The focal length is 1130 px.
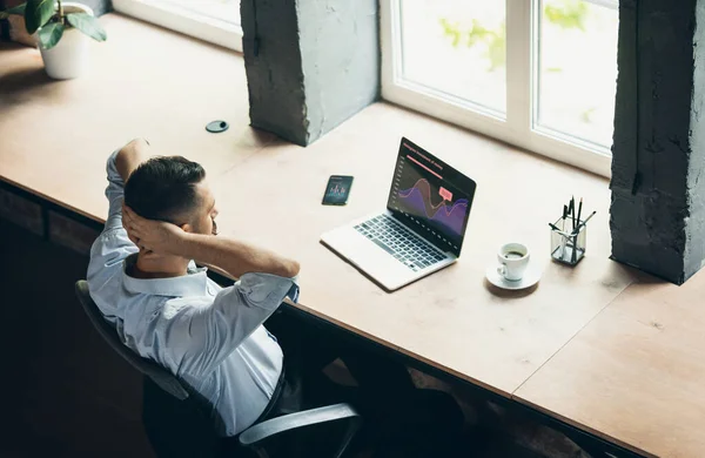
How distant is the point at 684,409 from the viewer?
8.80 feet

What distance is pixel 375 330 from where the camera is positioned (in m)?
3.00

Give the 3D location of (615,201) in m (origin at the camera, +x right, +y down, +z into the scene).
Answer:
(0.72, -0.08, 3.12)

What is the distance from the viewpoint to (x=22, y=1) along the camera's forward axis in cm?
477

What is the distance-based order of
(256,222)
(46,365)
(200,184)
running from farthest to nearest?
(46,365)
(256,222)
(200,184)

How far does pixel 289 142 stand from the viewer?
12.9 feet

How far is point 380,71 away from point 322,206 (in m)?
0.78

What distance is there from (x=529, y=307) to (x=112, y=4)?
2706 millimetres

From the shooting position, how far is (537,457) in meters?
3.66

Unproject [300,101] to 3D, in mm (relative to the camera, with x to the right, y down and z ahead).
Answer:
(-177, -432, 3838)

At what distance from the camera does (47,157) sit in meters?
3.89

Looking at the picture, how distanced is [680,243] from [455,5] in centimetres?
121

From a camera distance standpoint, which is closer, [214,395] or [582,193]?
[214,395]

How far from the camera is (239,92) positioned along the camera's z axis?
425 cm

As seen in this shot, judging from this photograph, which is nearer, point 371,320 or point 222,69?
point 371,320

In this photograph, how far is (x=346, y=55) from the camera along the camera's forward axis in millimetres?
3934

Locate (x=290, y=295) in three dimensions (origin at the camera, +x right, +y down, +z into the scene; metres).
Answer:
(-0.15, 0.16, 2.74)

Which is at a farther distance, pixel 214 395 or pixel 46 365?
pixel 46 365

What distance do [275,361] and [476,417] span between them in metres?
1.02

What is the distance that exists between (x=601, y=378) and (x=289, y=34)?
1608mm

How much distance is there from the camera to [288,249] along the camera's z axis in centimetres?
334

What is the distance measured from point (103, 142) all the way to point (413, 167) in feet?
4.04

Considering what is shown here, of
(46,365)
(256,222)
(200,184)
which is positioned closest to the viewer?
(200,184)
